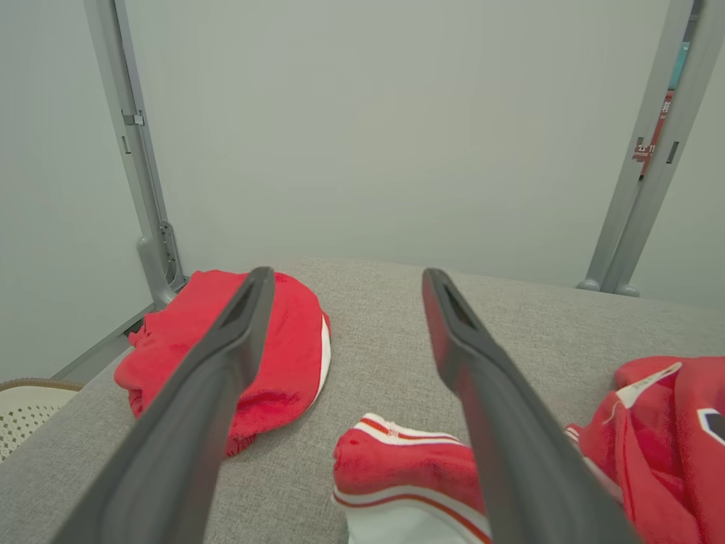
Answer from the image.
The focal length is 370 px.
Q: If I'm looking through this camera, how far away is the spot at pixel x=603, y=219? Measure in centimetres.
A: 65.4cm
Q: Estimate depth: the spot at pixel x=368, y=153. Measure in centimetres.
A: 69.6cm
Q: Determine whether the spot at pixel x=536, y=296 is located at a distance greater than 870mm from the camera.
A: Nope
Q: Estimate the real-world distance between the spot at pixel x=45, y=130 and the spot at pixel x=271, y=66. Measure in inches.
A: 15.6in
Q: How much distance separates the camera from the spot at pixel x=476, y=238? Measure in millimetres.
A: 724mm
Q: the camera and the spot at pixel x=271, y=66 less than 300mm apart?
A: Nope
